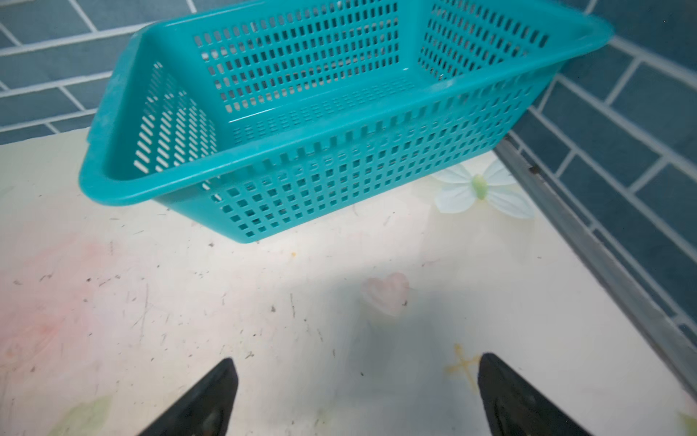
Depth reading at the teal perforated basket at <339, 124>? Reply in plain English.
The camera is separated from the teal perforated basket at <339, 124> by 13.2 cm.
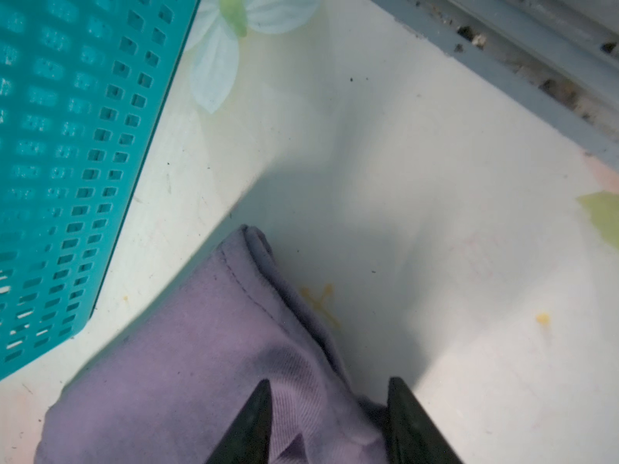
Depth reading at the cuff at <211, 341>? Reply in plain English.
The camera is separated from the cuff at <211, 341> by 14.0 cm.
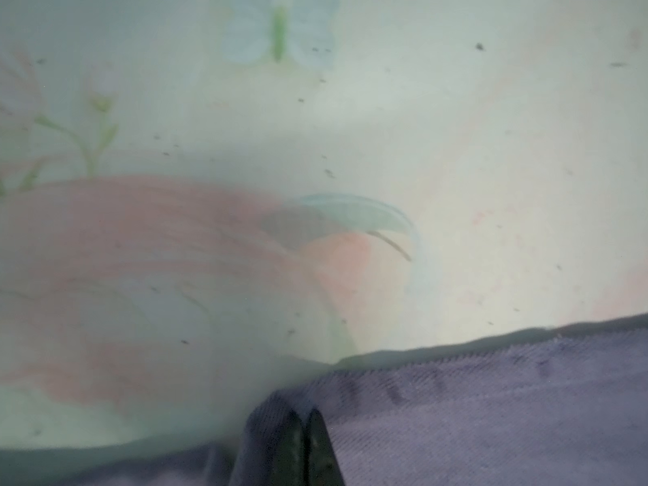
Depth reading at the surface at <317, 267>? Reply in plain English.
The camera is separated from the surface at <317, 267> by 9.8 cm.
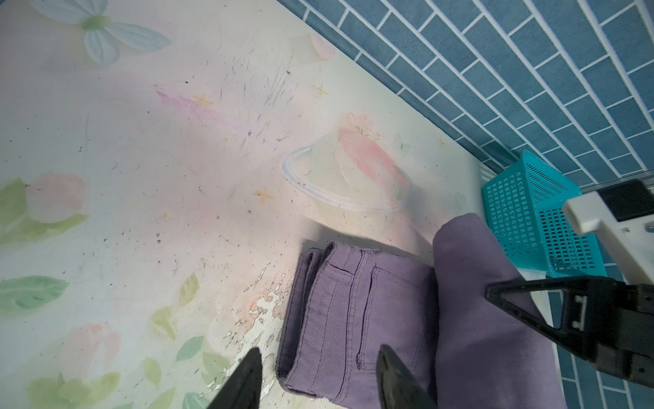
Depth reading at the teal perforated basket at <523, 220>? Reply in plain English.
The camera is separated from the teal perforated basket at <523, 220> by 47.9 cm.
